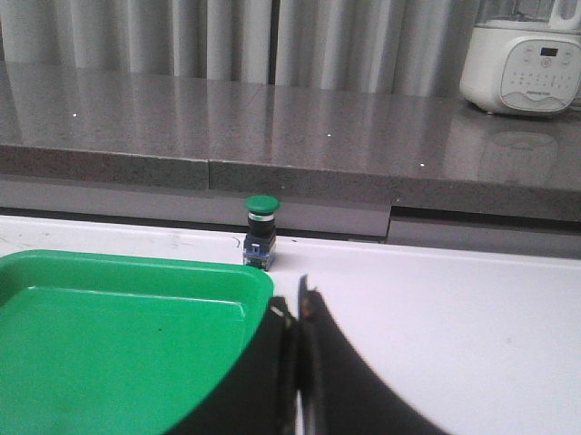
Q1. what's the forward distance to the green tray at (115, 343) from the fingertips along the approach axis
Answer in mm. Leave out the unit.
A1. 207

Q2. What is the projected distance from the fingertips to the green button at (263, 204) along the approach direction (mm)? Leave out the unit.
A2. 344

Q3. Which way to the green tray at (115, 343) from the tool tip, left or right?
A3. left

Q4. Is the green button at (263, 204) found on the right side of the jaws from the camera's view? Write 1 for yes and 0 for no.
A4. 0

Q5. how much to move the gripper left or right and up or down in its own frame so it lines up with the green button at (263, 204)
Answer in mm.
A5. left: 31 and down: 92

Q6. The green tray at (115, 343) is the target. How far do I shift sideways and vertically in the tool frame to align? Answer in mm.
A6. left: 145 and down: 163

